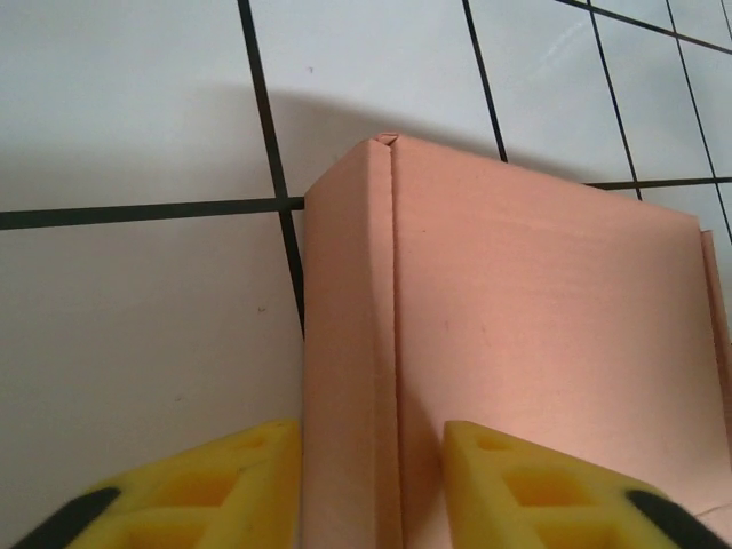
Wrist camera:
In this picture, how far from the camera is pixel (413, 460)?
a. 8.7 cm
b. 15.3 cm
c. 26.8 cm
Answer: a.
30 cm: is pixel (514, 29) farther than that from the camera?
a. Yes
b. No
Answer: b.
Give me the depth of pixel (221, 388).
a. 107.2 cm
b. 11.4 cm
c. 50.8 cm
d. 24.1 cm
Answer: b.
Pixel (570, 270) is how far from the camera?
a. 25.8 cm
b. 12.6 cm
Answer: b.
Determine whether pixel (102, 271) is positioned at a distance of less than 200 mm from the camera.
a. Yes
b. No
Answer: a.
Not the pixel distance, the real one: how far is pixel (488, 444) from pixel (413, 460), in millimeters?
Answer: 16 mm
